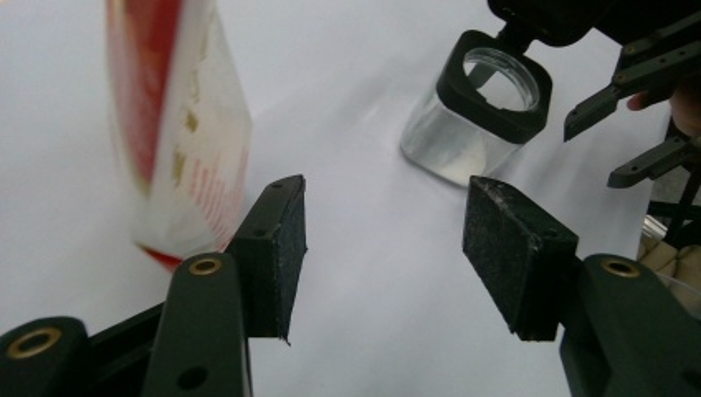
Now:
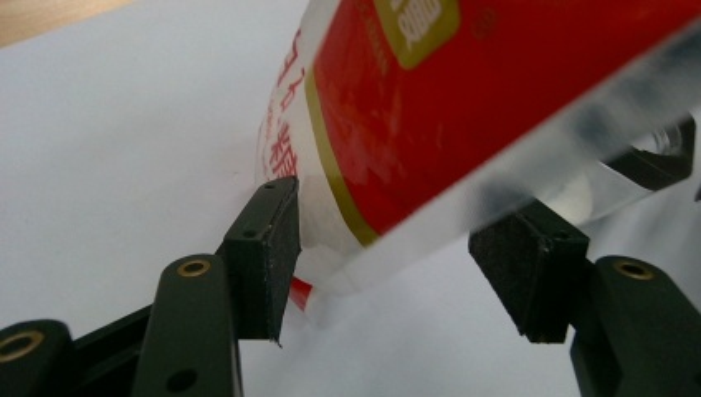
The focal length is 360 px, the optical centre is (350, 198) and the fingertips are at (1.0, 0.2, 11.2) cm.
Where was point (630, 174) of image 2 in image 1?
[502, 133]
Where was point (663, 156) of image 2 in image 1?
[524, 112]
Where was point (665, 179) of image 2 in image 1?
[526, 134]
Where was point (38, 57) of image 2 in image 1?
out of view
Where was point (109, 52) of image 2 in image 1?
out of view
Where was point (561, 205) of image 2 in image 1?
[457, 168]
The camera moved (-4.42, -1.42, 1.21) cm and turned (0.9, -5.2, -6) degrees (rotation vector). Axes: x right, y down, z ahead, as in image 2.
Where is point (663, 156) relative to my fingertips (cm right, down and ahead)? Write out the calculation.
Match in image 1: (524, 112)
Lens distortion: small
Without the rotation = (524, 112) rotated by (-0.9, 5.2, 6) degrees = (574, 135)
Disparity in x = 574 - 663 = -89 px
Pixels from centre = 574 - 350 = 224 px
Depth = (focal length * move right - pixels from centre * move ahead) / disparity = (360 * (-4.42) - 224 * 1.21) / (-89) = (-1591.2 - 271.04) / (-89) = -1862.24 / (-89) = 20.9 cm
Right of the camera: about 18.4 cm
Down from the camera: about -2.5 cm
Offset = (right, down, depth) - fingertips = (18.4, -2.5, 20.9) - (1.0, 0.2, 11.2) = (17.4, -2.7, 9.7) cm
If I closed now, would that point be between the fingertips? no
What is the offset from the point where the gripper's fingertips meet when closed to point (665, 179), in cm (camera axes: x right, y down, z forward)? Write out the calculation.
Match in image 1: (526, 134)
Lens distortion: small
Without the rotation = (526, 134) rotated by (-0.9, 5.2, 6) degrees = (574, 158)
Disparity in x = 574 - 665 = -91 px
Pixels from centre = 574 - 350 = 224 px
Depth = (focal length * move right - pixels from centre * move ahead) / disparity = (360 * (-4.42) - 224 * 1.21) / (-91) = (-1591.2 - 271.04) / (-91) = -1862.24 / (-91) = 20.5 cm
Right of the camera: about 18.1 cm
Down from the camera: about -1.1 cm
Offset = (right, down, depth) - fingertips = (18.1, -1.1, 20.5) - (1.0, 0.2, 11.2) = (17.1, -1.3, 9.3) cm
If I closed now, would that point be between the fingertips? no
